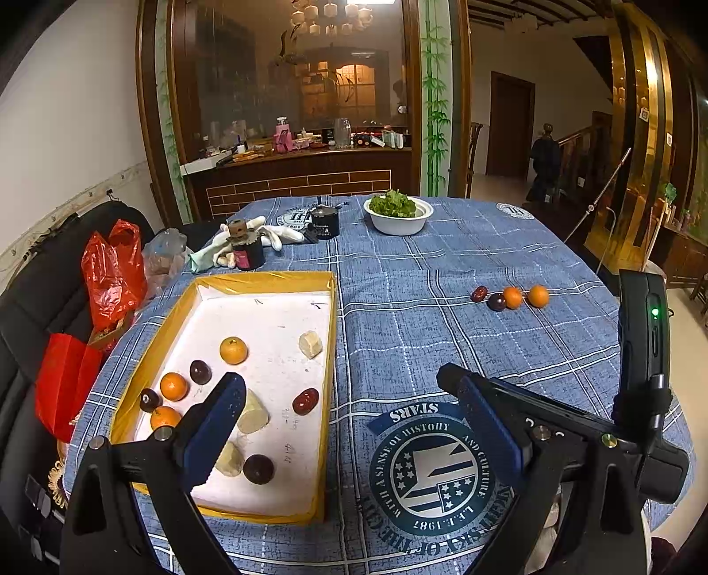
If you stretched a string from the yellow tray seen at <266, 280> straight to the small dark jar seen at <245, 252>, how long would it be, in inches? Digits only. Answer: 3.9
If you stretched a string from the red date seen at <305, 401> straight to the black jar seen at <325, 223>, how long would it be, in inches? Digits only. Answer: 14.8
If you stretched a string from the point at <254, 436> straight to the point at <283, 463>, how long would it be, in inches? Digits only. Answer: 1.6
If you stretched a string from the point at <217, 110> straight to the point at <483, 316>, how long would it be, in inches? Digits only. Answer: 64.1
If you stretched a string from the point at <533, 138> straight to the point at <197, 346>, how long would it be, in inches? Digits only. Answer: 221.5
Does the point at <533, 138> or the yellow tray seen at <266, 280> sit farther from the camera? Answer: point at <533, 138>
